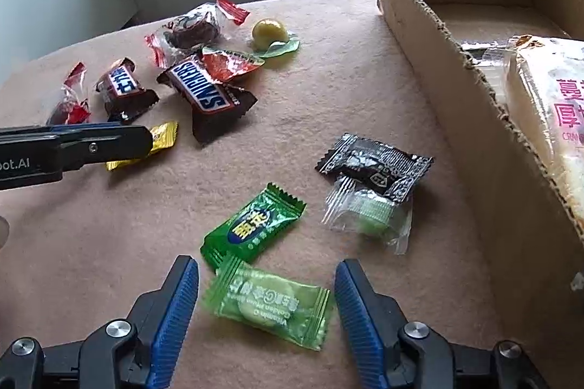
Query: Reading the picture like a line of English text, which of the black sachet at (376, 163) or the darker green candy at (254, 226) would you reach last?
A. the black sachet B. the darker green candy
Result: A. the black sachet
Query: Should a gripper that must stay clear of the black sachet at (376, 163) avoid moving left from the pale green candy at (270, 303), as seen by the camera?
A. no B. yes
Result: A. no
Query: To find the cardboard box at (440, 54) in a copy of this photo flipped top-to-bottom, should you look on the left or right?
A. left B. right
Result: B. right
Query: To set a cup down right next to the cardboard box at (440, 54), which side of the image should it go on, left or right?
A. right B. left
Result: A. right
Query: If a scanner read this picture from top to bottom, which of the darker green candy at (254, 226) or the black sachet at (376, 163) would get scanned first?
A. the darker green candy B. the black sachet
Result: B. the black sachet
